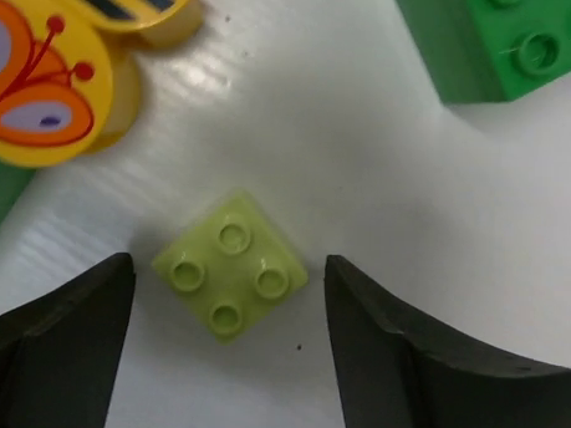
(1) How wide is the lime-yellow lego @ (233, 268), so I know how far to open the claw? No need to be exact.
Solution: 3 centimeters
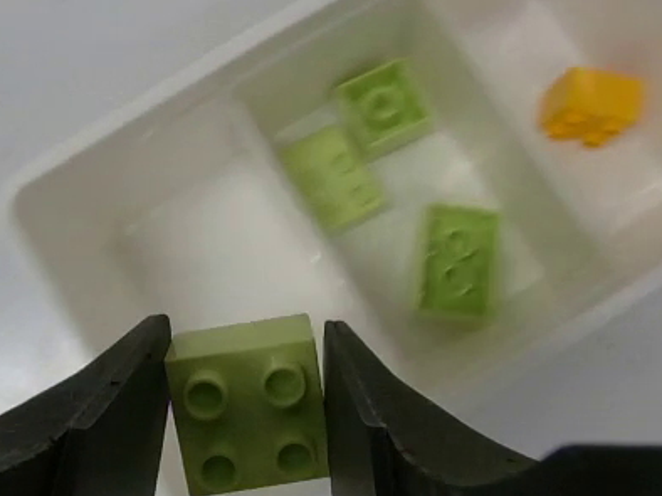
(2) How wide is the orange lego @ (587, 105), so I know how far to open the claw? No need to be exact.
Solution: 4 centimeters
